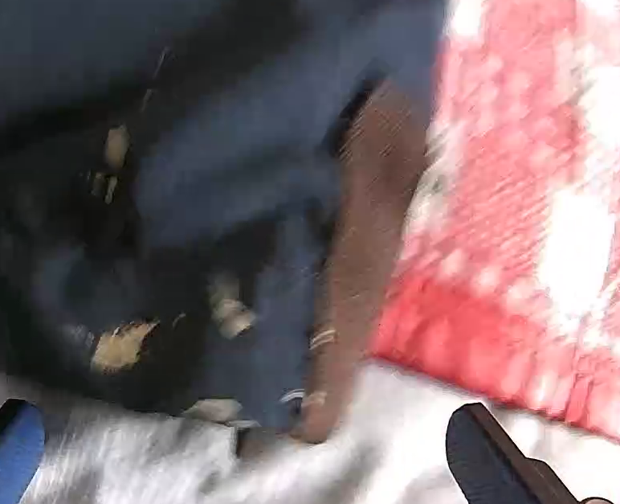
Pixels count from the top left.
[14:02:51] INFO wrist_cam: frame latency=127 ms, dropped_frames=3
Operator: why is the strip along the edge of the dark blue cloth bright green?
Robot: it's not green, that strip is brown.
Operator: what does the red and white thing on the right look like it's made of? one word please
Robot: fabric
Operator: Work out how far the red patterned blanket at (584,138) is from the camera's viewpoint. Roughly is fine. Answer in a sentence.
Robot: The z-distance from the camera to the red patterned blanket at (584,138) is 19 cm.
Operator: closer to camera: the point at (261,480) or the point at (567,411)? Answer in a sentence.
Robot: Between the point at (261,480) and the point at (567,411), the one that comes first in depth is the point at (261,480).
Operator: Is the point at (463,420) at less than 4.3 cm from the camera?
Robot: no
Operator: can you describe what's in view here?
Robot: a dark blue cloth with pale yellowish patches and a brown edge lies next to a red and white patterned cloth. both are on a whitish, wrinkled surface, and the tips of a gripper poke in at the bottom. the picture is a bit blurry.
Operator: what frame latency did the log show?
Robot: the log showed a frame latency of 127 ms.
